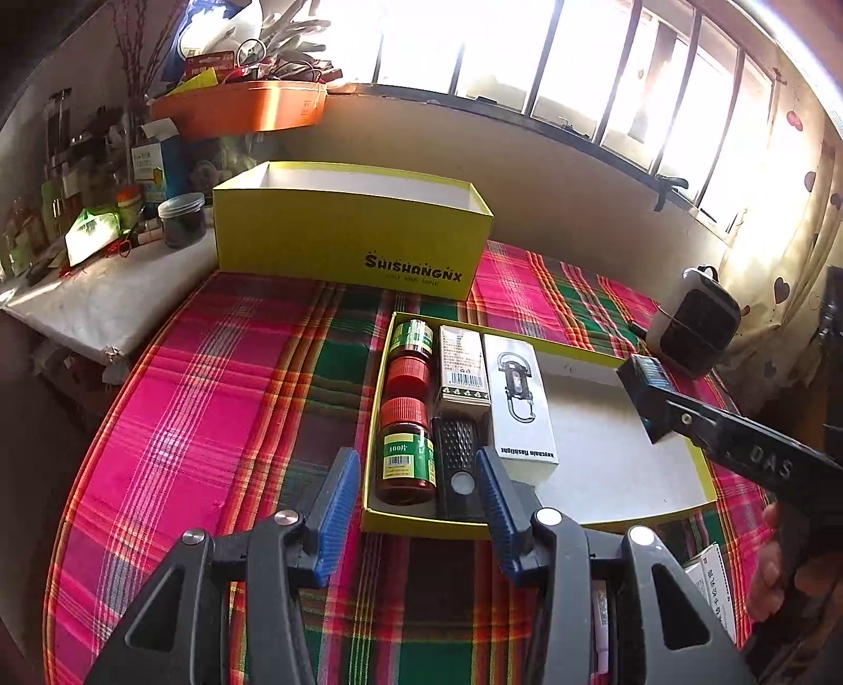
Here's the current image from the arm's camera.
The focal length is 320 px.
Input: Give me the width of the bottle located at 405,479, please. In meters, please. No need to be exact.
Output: 0.03 m.
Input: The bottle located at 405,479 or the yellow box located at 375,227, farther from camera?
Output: The yellow box.
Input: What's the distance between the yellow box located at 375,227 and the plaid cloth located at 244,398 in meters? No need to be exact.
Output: 0.18 m.
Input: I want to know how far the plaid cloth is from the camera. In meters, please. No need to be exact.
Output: 0.20 m.
